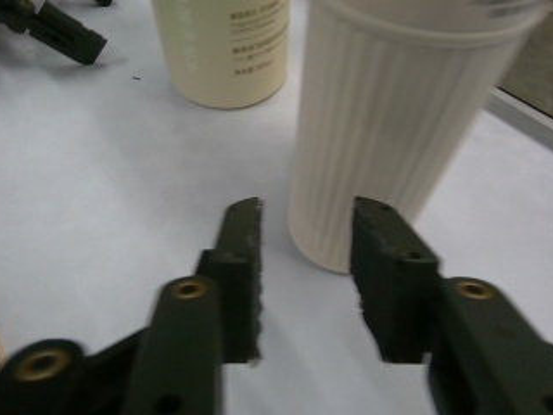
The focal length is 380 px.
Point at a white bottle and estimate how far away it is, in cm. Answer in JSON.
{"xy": [222, 35], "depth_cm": 19.4}
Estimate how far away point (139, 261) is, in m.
0.17
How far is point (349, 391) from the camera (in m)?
0.14
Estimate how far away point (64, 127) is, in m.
0.23
